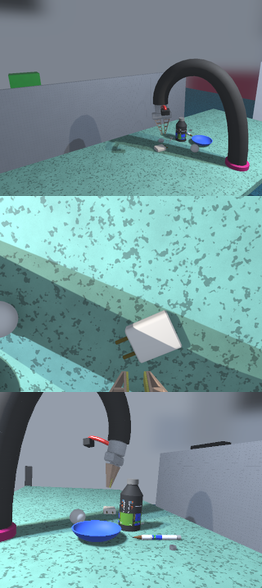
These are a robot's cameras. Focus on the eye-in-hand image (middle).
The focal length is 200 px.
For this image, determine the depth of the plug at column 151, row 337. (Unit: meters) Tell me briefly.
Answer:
Looks like 0.209 meters.
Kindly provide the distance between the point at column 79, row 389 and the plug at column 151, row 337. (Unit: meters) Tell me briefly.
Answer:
Roughly 0.115 meters.
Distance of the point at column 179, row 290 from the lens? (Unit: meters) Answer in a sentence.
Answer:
I'd estimate 0.216 meters.
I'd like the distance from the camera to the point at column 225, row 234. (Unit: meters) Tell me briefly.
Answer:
Somewhere near 0.204 meters.
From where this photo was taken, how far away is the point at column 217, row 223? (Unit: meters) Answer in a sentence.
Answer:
I'd say 0.203 meters.
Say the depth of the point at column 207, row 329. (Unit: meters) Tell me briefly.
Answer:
Somewhere near 0.222 meters.
